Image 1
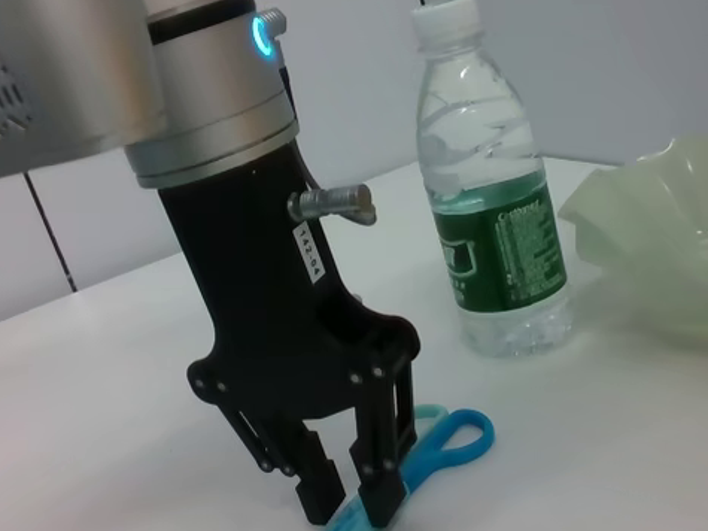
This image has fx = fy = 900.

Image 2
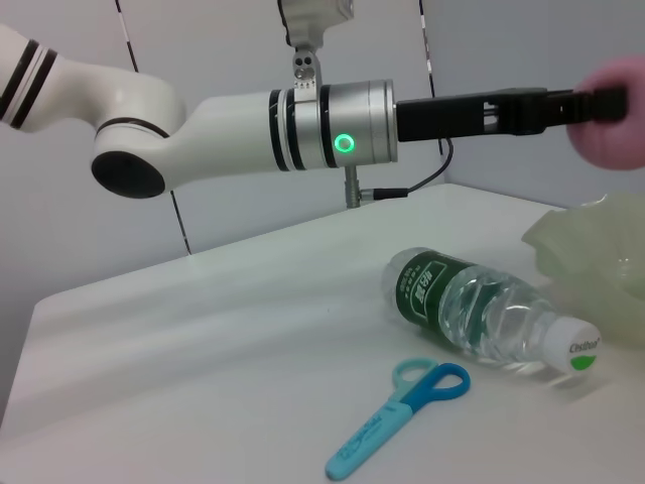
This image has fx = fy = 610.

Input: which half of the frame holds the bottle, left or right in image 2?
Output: Right
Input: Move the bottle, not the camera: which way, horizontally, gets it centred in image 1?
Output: Left
